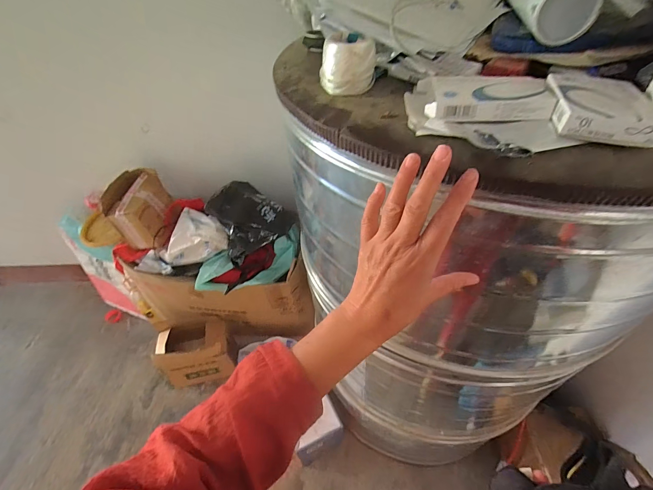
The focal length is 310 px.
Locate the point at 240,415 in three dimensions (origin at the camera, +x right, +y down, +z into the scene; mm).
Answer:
(-72, 143, 260)

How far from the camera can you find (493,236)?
0.34 m

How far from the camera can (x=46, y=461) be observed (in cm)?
126.4

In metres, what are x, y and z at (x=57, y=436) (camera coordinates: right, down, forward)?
(-1.146, 0.814, 1.323)

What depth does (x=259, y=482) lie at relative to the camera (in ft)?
0.87

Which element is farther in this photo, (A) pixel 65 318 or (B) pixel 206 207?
(A) pixel 65 318

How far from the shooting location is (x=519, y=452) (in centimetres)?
105.4

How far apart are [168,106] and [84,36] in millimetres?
879

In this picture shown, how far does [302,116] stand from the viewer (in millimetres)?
404

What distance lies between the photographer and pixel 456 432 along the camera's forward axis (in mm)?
1098

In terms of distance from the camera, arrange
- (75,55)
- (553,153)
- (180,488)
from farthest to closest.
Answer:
(75,55) > (553,153) > (180,488)

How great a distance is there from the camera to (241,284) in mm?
1077

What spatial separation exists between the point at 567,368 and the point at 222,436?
64.3 cm

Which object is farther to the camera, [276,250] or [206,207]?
[276,250]

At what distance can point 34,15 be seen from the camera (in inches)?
56.10

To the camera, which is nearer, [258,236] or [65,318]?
[258,236]

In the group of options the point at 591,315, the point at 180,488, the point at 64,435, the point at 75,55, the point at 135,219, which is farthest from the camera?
the point at 75,55

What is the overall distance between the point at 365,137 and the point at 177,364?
52.60 inches

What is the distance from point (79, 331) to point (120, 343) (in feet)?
0.75

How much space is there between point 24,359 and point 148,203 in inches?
45.85

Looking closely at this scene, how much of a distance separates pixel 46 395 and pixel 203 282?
1084 mm

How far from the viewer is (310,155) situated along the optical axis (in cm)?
44.6

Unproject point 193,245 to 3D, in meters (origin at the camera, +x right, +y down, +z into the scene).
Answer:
(-0.480, 0.002, 1.123)
